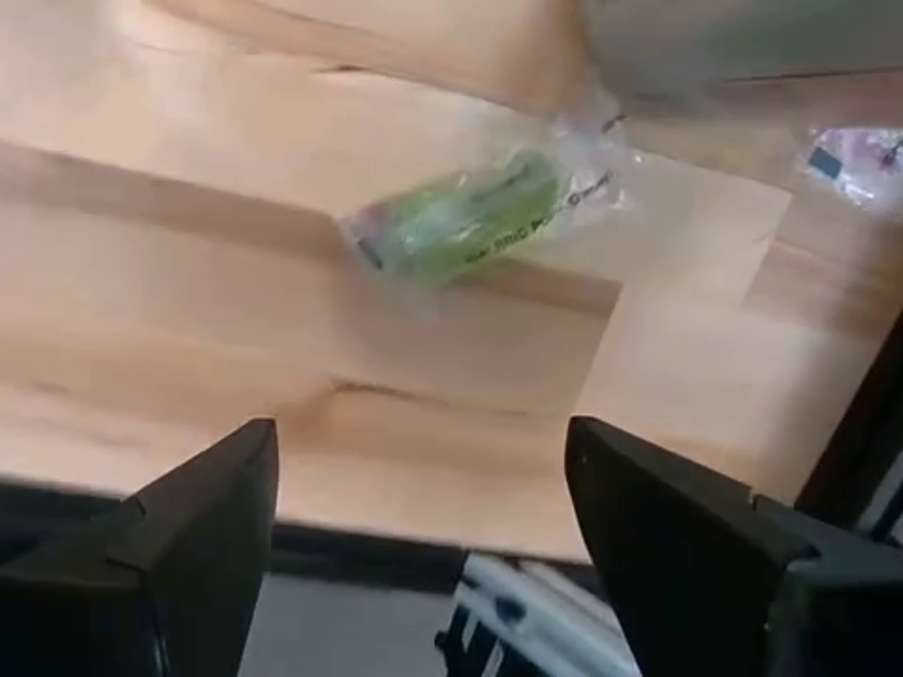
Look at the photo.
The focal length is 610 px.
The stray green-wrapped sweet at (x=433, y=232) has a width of 1.0 inches.
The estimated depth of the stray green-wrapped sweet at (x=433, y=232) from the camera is 6.4 inches.
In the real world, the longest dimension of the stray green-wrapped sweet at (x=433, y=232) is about 2.2 inches.
